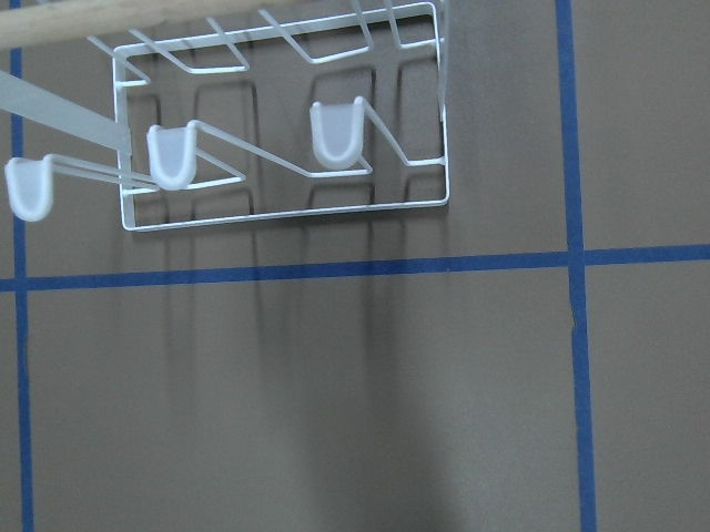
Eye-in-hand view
Find the distance between point (676, 367) and the camera. Use inches. Answer in a sentence. That's 12.7 inches.
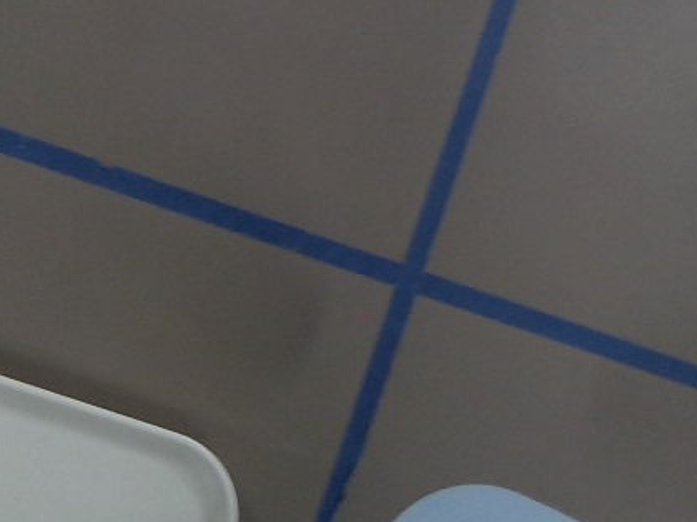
Find the distance between point (536, 300) and the camera. Use inches. Answer in a sentence. That's 13.2 inches.
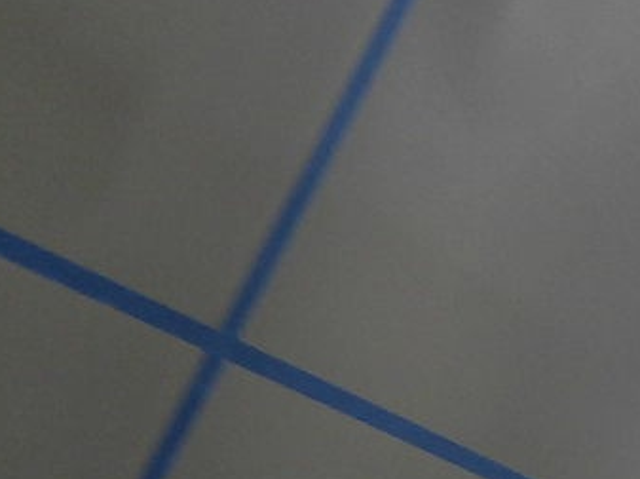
Find the distance between point (230, 451) and the camera. Use inches. Answer in a sentence. That's 14.5 inches.
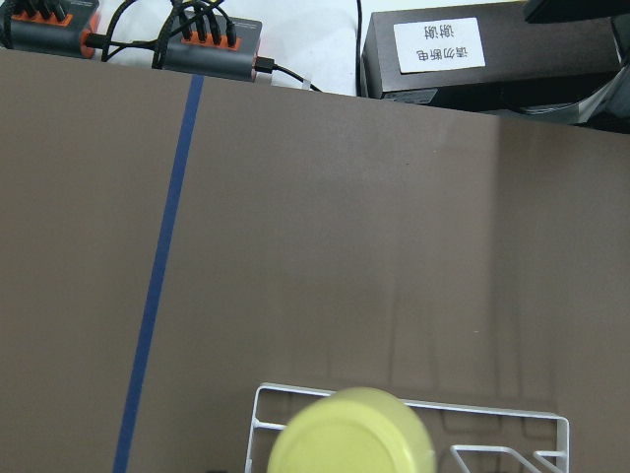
Find the distance between point (200, 131) and the camera. Use inches. Answer in a sentence. That's 14.5 inches.
